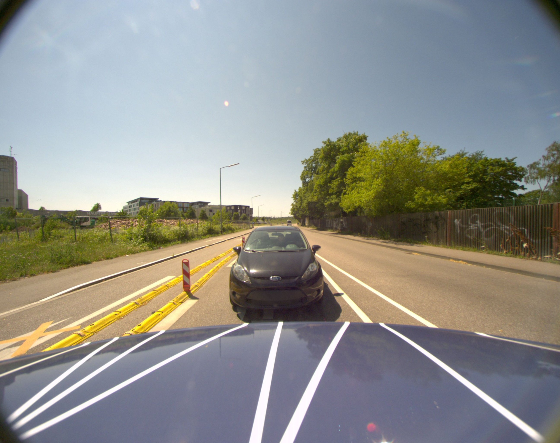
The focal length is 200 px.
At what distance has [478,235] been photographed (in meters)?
9.36

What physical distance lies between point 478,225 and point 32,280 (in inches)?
679

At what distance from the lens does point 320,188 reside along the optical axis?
84.9 ft

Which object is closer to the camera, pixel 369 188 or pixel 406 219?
pixel 406 219

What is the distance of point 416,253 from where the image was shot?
32.7ft

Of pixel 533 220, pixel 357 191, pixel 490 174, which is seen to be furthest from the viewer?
pixel 490 174

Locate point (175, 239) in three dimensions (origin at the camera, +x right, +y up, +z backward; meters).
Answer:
(-7.90, -1.15, -14.68)

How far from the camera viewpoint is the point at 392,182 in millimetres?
15601

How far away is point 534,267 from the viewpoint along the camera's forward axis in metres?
6.66

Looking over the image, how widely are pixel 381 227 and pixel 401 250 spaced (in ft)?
20.9

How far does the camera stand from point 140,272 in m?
7.01

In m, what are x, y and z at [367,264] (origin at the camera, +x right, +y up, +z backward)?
(3.42, -1.60, -7.79)

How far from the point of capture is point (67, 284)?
550 cm

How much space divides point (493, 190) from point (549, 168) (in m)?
15.6

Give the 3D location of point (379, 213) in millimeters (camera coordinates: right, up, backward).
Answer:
(8396, 876, -16712)

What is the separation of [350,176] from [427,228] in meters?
8.64

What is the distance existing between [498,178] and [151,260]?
66.4m

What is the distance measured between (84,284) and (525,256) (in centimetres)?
1521

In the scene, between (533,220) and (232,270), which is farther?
(533,220)

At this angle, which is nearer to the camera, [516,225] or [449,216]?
[516,225]

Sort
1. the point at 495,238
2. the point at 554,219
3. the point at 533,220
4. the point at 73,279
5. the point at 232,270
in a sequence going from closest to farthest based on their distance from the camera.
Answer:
the point at 232,270 → the point at 73,279 → the point at 554,219 → the point at 533,220 → the point at 495,238

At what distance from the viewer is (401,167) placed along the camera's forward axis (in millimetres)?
16677

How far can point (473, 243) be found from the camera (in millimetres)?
9604
